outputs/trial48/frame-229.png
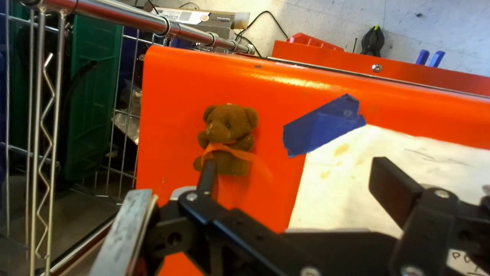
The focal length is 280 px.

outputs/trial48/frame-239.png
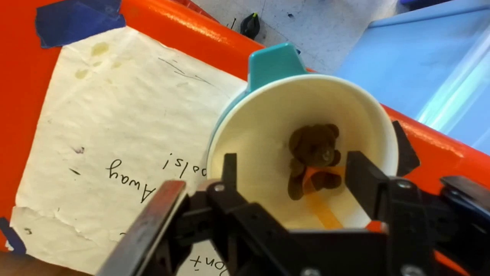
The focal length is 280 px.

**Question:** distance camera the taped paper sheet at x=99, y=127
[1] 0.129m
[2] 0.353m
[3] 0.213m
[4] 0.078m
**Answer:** [3]

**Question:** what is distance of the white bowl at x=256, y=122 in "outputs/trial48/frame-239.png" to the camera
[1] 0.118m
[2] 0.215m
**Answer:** [2]

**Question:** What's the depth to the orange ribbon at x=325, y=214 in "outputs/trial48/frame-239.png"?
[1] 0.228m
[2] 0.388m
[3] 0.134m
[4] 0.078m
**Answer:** [1]

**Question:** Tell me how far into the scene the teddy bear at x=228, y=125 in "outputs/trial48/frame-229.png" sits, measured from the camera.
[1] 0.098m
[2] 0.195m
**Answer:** [2]

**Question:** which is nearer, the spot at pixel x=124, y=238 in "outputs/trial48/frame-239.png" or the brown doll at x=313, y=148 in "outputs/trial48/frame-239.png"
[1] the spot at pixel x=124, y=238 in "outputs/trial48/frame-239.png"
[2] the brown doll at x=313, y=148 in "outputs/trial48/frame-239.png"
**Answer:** [1]

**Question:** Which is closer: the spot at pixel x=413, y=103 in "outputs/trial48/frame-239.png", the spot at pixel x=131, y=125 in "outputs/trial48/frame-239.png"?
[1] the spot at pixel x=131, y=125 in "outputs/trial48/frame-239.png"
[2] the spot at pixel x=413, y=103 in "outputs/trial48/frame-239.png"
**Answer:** [1]

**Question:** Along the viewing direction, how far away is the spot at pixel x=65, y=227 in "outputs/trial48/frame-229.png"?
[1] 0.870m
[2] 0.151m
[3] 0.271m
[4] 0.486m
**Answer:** [4]

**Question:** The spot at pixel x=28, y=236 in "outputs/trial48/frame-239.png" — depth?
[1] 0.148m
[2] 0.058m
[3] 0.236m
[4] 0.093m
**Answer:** [3]

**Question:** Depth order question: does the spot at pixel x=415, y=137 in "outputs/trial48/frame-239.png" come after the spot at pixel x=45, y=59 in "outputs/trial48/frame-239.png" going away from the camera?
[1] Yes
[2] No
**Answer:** [1]

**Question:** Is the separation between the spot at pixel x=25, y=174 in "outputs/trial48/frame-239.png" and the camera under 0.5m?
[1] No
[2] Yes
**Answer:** [2]

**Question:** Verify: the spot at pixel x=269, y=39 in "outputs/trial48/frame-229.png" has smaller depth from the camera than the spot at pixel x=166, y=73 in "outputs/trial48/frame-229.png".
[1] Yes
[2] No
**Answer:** [2]

